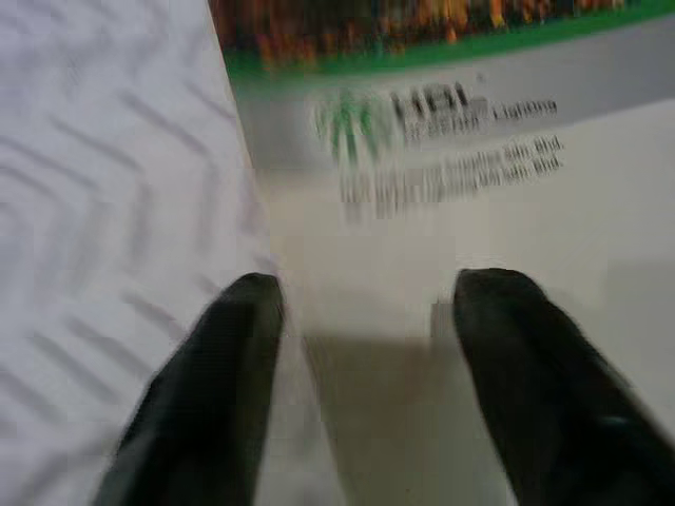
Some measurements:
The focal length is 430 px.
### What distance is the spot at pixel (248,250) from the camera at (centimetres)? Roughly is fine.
It's about 13 centimetres away.

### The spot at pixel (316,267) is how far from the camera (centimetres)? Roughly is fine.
12 centimetres or so.

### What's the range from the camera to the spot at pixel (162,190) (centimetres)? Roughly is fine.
14 centimetres, roughly.

